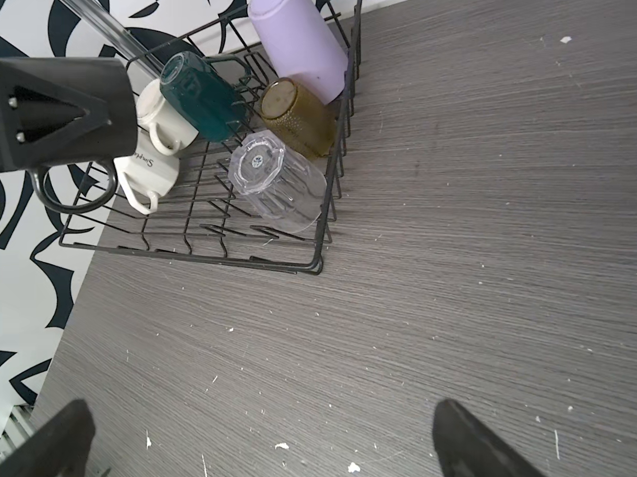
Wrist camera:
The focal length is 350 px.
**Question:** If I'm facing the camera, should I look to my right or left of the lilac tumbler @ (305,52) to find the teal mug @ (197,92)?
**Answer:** Right

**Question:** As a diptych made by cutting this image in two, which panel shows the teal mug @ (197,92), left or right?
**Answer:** Left

